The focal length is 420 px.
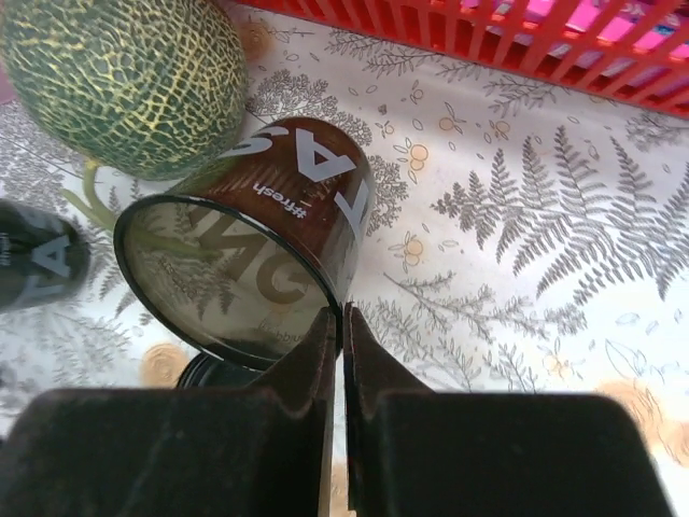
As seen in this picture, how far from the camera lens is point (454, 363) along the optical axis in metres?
0.26

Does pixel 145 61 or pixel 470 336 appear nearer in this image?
pixel 145 61

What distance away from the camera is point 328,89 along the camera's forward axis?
0.28 m

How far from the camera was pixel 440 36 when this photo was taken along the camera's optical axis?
0.24m

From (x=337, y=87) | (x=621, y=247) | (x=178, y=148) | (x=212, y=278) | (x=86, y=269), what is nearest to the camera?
(x=212, y=278)

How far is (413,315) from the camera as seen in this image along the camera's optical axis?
0.867 feet

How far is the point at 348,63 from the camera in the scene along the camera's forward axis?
27.7 cm

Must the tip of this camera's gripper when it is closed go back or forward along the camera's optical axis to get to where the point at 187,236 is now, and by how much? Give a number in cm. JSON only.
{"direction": "forward", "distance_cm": 1.9}

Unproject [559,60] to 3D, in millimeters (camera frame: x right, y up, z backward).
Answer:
(112, 105, -218)

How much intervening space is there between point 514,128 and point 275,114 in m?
0.15

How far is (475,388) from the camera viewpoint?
0.841 feet

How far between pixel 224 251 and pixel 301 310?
41 millimetres

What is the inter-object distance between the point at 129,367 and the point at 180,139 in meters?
0.18

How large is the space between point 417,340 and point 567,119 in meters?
0.16

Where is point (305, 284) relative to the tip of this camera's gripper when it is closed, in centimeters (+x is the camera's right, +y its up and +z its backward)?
(-1.5, 1.0, -2.8)

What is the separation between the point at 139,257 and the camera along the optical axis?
6.17 inches

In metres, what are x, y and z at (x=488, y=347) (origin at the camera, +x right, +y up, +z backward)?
(0.087, -0.051, -0.255)

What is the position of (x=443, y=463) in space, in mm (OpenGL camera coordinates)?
(7, -15, -31)

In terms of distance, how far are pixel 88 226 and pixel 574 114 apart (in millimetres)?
338

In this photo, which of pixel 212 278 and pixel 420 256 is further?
pixel 420 256

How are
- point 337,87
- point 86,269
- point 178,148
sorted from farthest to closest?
point 86,269 > point 337,87 > point 178,148

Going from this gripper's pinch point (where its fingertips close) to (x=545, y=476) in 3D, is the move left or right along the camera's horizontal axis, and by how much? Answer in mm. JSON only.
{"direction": "right", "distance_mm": 16}

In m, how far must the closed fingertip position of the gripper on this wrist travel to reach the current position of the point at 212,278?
0.06

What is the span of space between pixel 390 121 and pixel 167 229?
166 mm

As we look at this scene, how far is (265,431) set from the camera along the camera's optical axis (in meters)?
0.04

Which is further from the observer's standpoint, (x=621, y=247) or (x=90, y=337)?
(x=90, y=337)

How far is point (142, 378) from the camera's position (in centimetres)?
29.9
